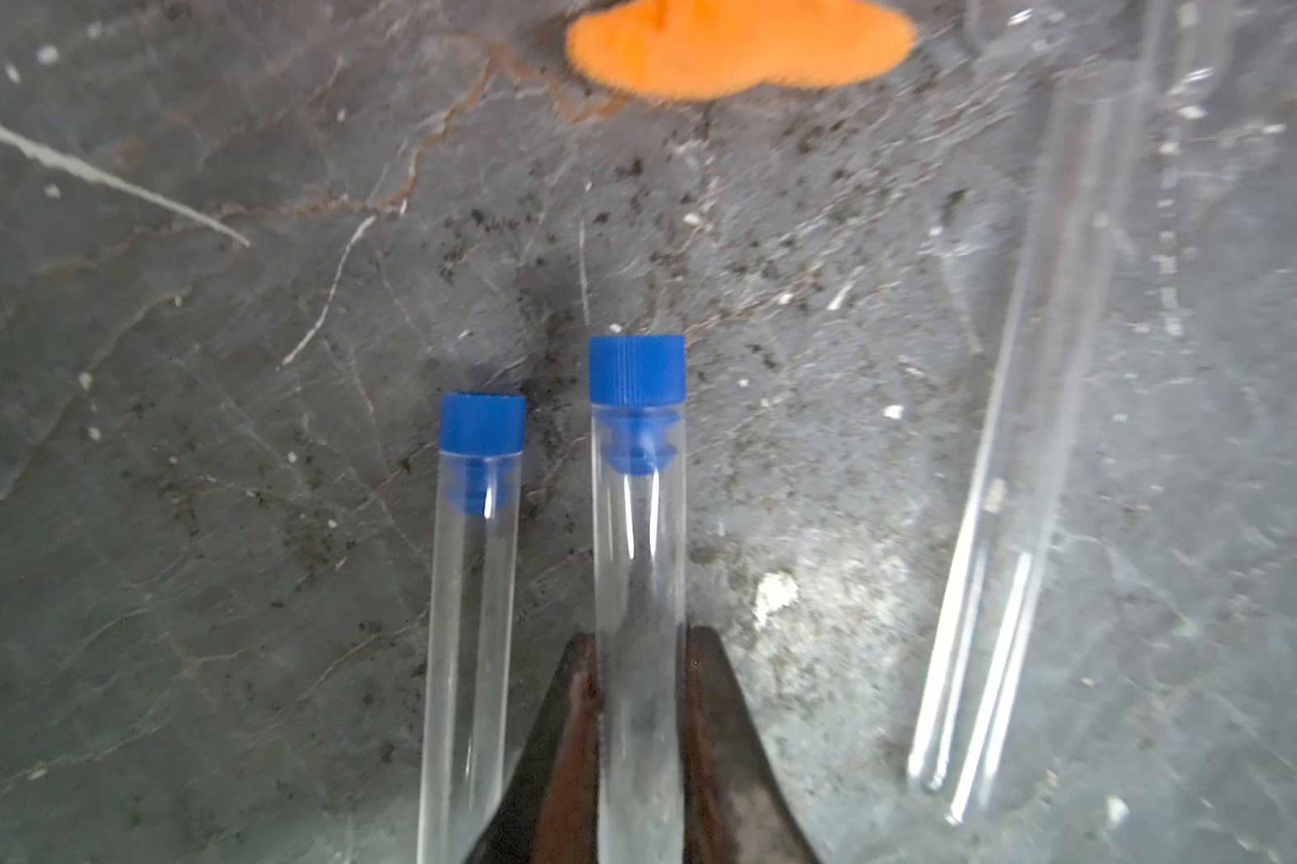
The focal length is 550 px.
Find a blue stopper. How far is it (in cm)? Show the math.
Pixel: (483, 418)
Edges: (441, 423), (524, 427)
Apparent size = sqrt((524 - 441)^2 + (427 - 423)^2) = 83 px
Actual size ≈ 1.6 cm
Distance = focal length * actual size / apparent size = 550 * 1.6 / 83 = 10.6 cm
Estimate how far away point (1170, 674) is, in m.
0.124
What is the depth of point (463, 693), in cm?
11.1
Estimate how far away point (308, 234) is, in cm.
11.2
